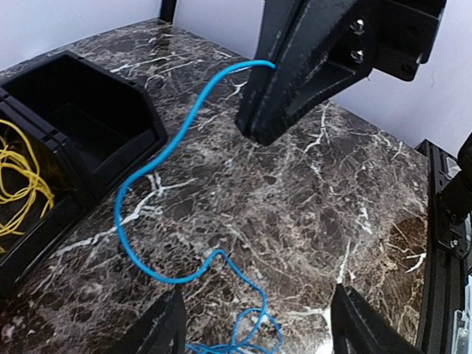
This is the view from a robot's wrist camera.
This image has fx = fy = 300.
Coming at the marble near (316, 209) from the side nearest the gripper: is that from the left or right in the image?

left

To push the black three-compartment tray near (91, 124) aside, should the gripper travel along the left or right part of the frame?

left

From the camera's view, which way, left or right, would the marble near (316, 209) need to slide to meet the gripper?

left

